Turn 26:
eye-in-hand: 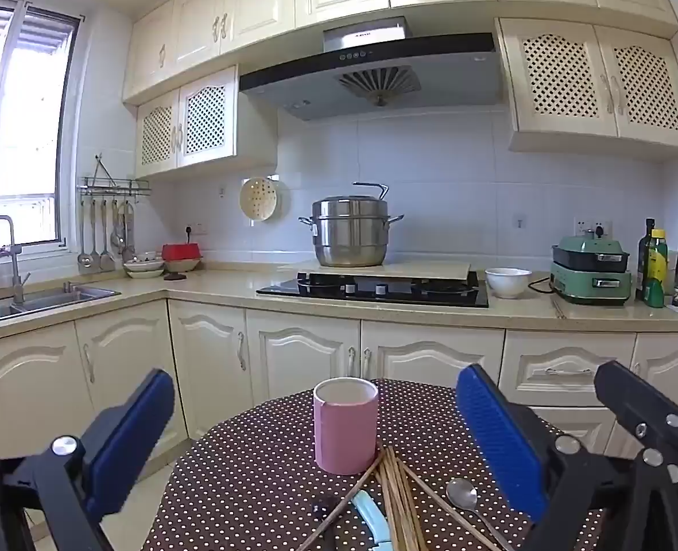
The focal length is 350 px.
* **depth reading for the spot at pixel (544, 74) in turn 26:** 87 centimetres
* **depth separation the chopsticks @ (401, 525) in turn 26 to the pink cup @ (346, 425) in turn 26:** 9 centimetres
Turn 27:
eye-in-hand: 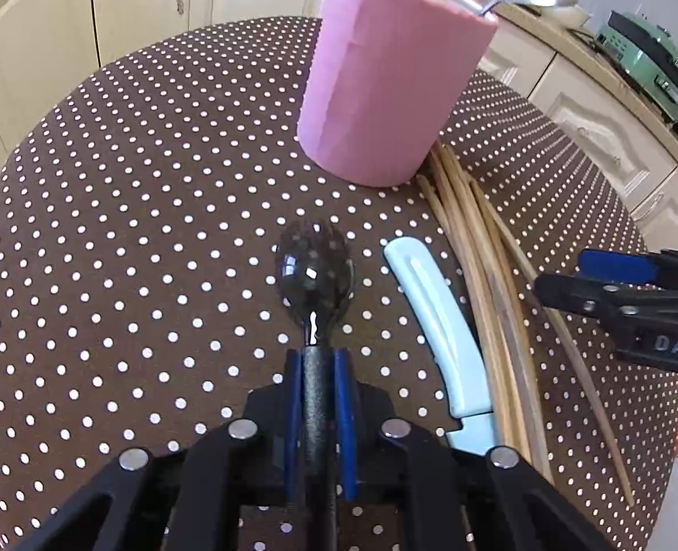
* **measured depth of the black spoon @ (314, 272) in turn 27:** 13 centimetres
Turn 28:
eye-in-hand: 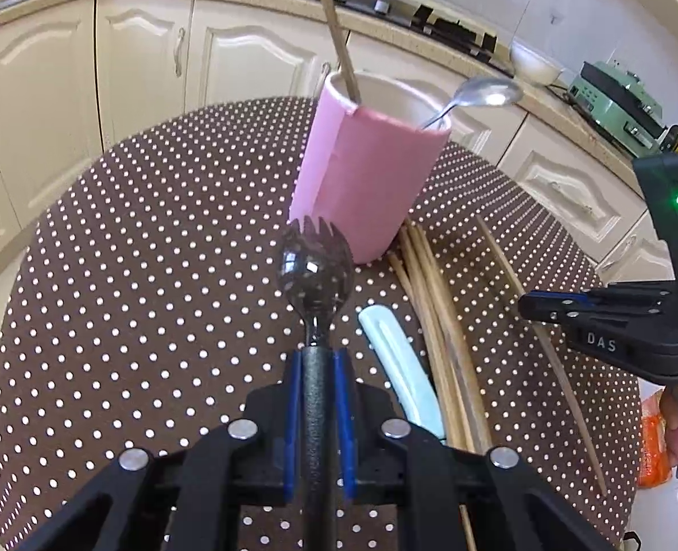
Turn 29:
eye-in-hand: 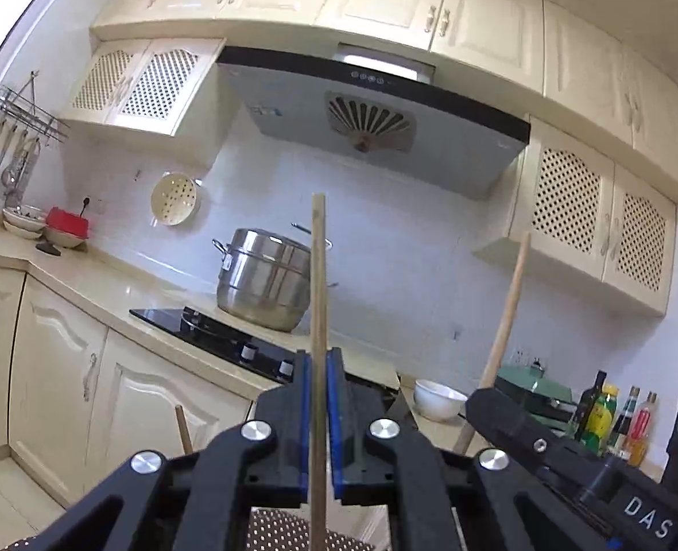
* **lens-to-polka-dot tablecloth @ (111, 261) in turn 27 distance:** 13 centimetres
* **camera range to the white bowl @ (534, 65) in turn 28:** 64 centimetres
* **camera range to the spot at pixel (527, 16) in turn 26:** 83 centimetres
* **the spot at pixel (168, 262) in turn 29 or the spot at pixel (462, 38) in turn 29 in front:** the spot at pixel (462, 38) in turn 29
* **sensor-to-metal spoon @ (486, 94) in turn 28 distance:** 19 centimetres
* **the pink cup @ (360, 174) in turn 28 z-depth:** 19 centimetres
